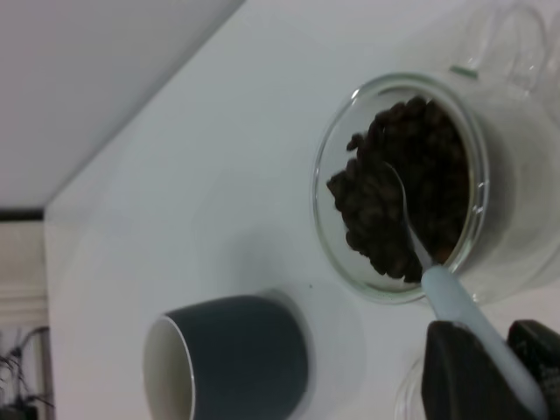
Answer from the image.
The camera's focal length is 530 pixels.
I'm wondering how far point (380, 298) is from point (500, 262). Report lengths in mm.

Approx. 77mm

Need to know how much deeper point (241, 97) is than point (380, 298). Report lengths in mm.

Approx. 217mm

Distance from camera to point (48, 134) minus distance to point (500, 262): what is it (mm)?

Approx. 378mm

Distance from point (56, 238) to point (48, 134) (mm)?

Approx. 253mm

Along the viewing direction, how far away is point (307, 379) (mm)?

Approx. 357mm

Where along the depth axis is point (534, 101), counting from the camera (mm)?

Approx. 235mm

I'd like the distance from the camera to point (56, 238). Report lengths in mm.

Approx. 832mm

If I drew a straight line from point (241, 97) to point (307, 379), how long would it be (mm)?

Approx. 221mm

